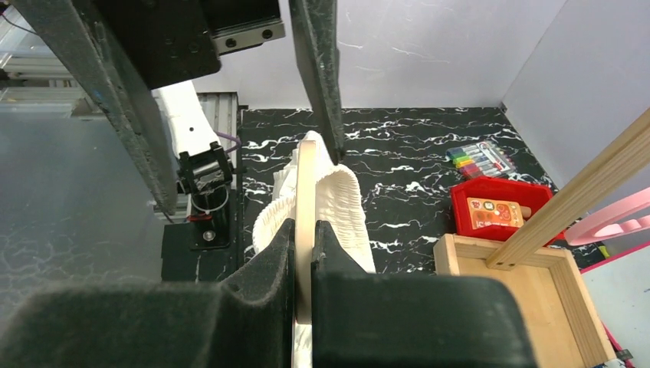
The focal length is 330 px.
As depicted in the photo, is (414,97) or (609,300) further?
(414,97)

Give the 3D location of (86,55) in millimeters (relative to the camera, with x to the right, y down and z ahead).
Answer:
(-83, -46, 114)

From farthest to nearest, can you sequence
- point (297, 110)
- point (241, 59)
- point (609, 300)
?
point (297, 110)
point (241, 59)
point (609, 300)

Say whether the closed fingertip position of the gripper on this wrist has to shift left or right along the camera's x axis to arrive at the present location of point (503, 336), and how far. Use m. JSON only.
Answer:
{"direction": "right", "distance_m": 0.025}

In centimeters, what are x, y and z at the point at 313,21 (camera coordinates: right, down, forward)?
(-0.5, -6.3, 12.6)

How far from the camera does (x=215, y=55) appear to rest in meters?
0.170

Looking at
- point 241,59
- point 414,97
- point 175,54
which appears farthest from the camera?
point 414,97

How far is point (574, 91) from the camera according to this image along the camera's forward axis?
0.731m

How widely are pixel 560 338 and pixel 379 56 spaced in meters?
0.659

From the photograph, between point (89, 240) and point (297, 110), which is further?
point (297, 110)

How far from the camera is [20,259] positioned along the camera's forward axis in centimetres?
52.0

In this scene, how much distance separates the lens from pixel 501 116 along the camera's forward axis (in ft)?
2.935

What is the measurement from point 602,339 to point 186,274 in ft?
2.135

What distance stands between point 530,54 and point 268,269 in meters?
0.984

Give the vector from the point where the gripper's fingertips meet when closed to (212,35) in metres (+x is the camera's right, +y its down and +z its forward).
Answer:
(-0.049, -0.094, 0.017)

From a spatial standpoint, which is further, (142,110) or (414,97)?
(414,97)

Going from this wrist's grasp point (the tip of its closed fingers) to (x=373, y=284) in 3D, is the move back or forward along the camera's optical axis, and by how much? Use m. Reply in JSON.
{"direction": "back", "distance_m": 0.115}

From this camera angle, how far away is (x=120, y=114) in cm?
12.1

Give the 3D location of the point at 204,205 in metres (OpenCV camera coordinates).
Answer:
(-0.208, 0.032, 0.569)

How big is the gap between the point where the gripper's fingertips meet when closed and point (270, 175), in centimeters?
54.0

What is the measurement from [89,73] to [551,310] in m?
0.697

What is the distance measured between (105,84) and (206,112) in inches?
27.36

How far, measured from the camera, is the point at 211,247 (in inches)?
22.17

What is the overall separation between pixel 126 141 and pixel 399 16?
0.723 m

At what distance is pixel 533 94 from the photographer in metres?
0.834

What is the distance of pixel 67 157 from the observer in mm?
650

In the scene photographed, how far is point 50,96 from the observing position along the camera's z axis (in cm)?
74.2
